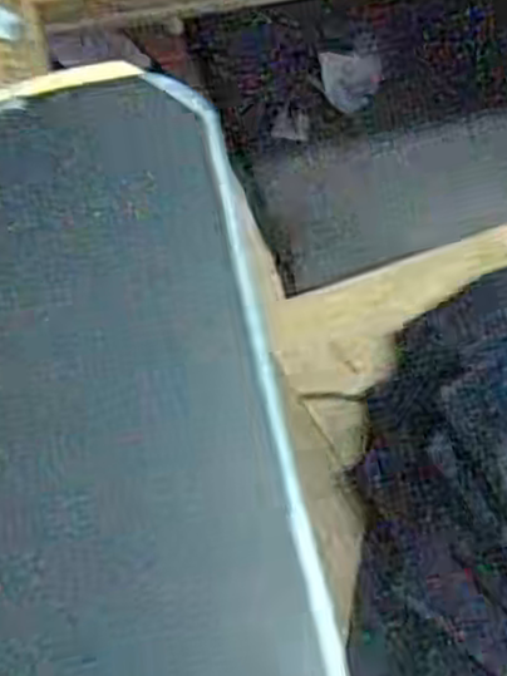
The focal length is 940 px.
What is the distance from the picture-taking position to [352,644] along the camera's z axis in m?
1.305

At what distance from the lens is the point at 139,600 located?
51.5 cm

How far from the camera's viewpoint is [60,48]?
636 mm

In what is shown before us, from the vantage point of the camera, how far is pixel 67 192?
56.5 cm

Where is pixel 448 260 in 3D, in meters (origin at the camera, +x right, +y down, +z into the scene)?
(0.308, -0.122, 1.463)

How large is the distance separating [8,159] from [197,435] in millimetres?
198

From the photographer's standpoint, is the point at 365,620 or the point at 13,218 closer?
the point at 13,218

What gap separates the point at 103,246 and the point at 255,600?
0.709 feet

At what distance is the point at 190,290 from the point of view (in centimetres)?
55.4

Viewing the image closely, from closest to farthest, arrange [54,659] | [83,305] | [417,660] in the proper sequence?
[54,659]
[83,305]
[417,660]

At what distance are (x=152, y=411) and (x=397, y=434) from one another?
85.1cm

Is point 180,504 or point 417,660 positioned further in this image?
point 417,660

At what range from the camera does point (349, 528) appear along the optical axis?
4.414ft

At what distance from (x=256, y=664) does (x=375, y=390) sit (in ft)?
2.931

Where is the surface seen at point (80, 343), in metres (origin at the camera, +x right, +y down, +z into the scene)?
(-0.097, 0.002, 0.551)

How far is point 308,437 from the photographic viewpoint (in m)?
1.366

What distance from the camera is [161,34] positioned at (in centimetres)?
67.0

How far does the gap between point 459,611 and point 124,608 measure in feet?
2.902

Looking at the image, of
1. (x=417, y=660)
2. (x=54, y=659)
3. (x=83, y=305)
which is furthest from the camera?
(x=417, y=660)

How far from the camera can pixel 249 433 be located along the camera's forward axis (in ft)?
1.767

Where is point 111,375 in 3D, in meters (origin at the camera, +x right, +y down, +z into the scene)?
(-0.079, 0.020, 0.545)

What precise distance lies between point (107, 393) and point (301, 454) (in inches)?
33.33

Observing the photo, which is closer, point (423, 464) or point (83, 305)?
point (83, 305)
